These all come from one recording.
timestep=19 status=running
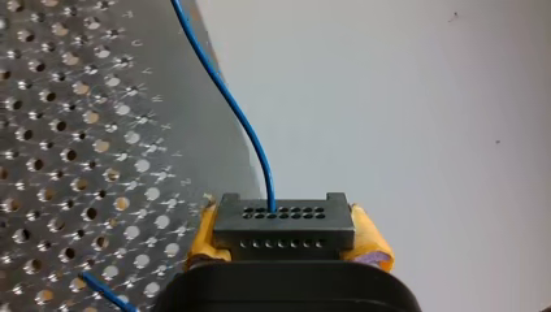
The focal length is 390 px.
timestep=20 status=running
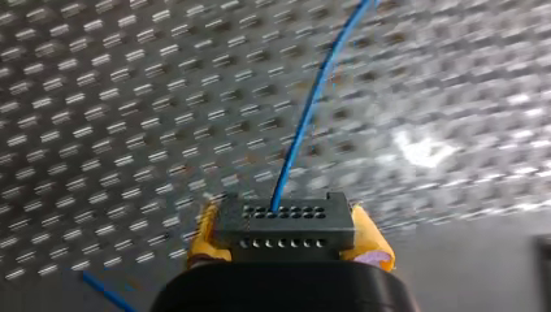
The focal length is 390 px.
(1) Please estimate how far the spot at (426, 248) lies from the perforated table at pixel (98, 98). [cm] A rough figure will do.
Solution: 21
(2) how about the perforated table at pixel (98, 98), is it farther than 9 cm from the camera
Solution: yes
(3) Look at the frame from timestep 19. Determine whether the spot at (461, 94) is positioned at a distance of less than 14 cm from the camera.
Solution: no
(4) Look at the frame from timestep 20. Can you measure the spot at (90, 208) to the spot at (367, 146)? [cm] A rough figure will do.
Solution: 17
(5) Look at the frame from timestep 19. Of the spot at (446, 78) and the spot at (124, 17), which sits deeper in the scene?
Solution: spot at (446, 78)
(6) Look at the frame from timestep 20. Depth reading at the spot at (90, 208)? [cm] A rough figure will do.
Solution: 23
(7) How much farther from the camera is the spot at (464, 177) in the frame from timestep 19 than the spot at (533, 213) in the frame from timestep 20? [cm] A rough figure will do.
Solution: 11
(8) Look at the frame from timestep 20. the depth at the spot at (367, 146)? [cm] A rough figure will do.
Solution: 23
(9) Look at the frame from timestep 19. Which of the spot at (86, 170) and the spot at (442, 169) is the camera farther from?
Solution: spot at (442, 169)
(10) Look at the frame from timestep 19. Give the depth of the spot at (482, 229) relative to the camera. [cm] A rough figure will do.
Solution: 35
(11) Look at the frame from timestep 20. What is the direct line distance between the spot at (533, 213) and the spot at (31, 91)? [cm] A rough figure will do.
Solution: 31
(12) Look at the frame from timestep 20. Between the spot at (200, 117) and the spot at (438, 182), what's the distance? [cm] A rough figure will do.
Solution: 15
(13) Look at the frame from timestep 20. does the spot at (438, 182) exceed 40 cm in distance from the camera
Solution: no
